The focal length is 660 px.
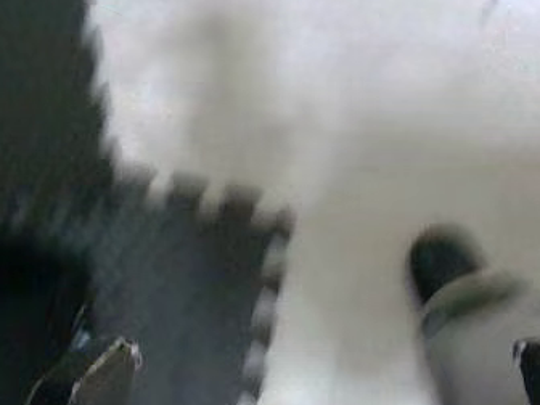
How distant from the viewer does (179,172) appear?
0.655 meters

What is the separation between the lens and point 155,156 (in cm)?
65.3

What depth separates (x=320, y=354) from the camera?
0.644 m

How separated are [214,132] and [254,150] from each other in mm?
43

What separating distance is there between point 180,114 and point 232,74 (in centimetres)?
6.3

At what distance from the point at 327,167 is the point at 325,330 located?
0.524 feet

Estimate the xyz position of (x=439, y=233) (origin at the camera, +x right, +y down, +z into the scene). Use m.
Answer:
(0.163, 0.031, 0.628)

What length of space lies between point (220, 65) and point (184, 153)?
9.1cm

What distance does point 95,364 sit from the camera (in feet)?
0.302

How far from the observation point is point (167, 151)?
651 mm

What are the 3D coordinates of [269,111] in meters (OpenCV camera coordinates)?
(-0.001, -0.085, 0.629)

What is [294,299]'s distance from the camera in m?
0.648

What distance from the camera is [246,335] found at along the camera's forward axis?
0.626m

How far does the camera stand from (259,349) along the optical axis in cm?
63.3

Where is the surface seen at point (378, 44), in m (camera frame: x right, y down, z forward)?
(0.100, -0.144, 0.614)

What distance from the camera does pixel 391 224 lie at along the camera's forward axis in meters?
0.636

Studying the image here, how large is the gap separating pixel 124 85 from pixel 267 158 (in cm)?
15.5

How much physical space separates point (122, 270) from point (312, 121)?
0.229 m
